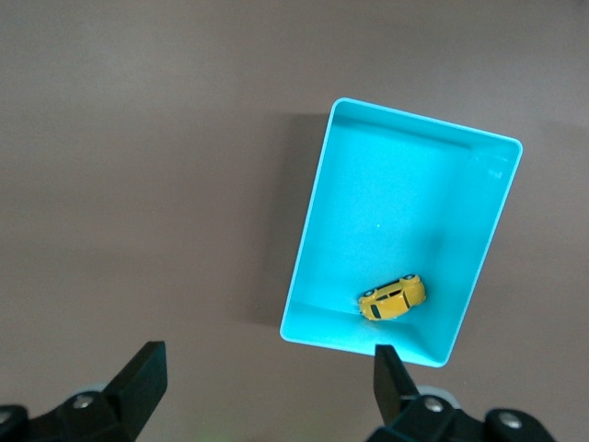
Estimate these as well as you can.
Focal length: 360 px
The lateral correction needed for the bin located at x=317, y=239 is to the right.
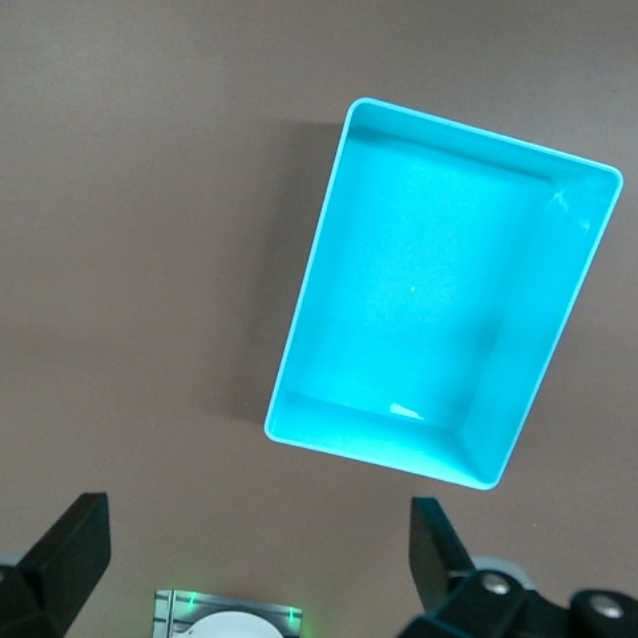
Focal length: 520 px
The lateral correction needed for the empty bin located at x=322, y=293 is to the right.
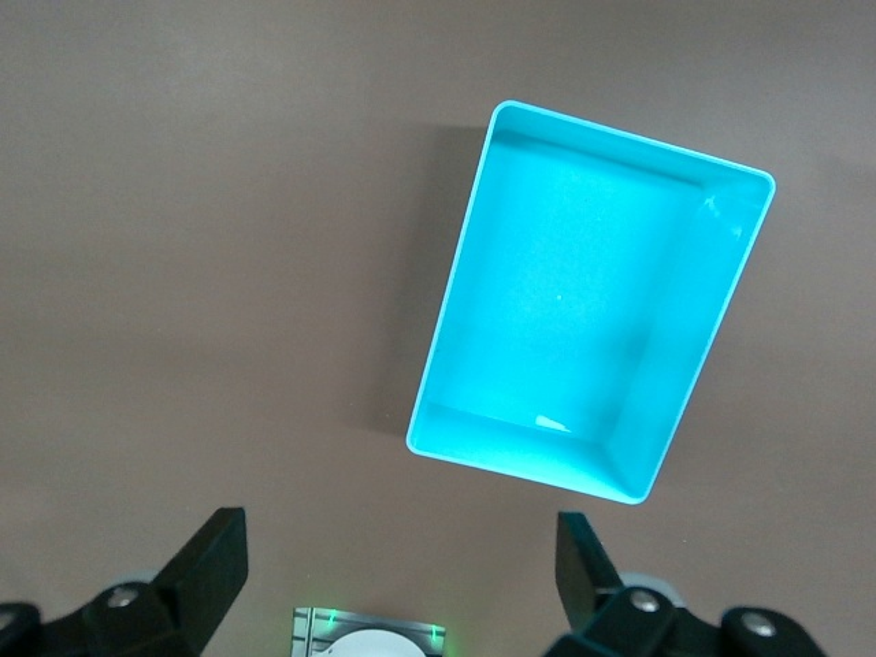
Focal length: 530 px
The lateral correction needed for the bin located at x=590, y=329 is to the right.
